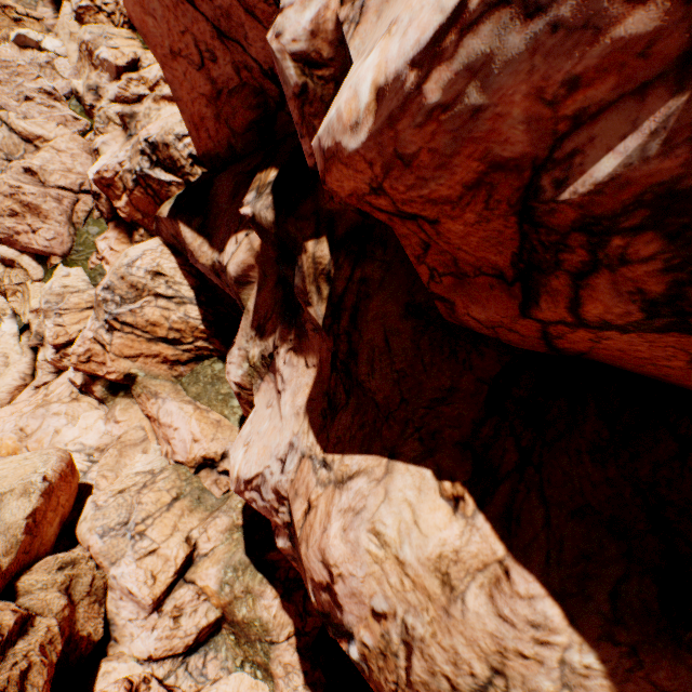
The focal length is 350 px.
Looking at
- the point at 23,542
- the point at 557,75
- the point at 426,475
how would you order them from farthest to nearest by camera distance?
1. the point at 23,542
2. the point at 426,475
3. the point at 557,75

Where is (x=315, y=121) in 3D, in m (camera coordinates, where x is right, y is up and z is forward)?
(-0.93, 6.74, 10.40)

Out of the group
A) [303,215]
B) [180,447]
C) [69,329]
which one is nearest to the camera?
[303,215]

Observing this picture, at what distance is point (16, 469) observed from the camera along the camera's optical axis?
64.5 ft

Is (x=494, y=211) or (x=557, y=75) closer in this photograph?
(x=557, y=75)

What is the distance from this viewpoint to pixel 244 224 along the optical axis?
752 inches

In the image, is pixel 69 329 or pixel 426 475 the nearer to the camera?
pixel 426 475

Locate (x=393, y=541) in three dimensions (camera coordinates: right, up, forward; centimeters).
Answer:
(115, -476, 845)

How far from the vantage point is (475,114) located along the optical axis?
468 centimetres

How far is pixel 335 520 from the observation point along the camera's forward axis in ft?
32.4

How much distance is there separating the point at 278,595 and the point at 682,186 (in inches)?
975

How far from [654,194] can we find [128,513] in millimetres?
27760

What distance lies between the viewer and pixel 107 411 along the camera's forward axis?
29.1 m

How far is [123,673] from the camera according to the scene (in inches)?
755

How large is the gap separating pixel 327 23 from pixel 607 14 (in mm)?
8072

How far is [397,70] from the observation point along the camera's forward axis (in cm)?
529

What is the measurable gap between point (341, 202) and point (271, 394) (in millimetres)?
10418

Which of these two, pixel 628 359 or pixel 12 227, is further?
pixel 12 227

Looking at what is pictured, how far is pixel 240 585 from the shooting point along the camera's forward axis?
20.6m

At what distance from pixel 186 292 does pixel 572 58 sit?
93.7ft

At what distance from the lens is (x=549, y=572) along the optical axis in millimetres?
6488

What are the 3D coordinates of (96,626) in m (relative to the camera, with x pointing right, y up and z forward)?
(-14.19, -15.98, 19.70)

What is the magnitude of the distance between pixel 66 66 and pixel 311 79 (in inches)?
1744
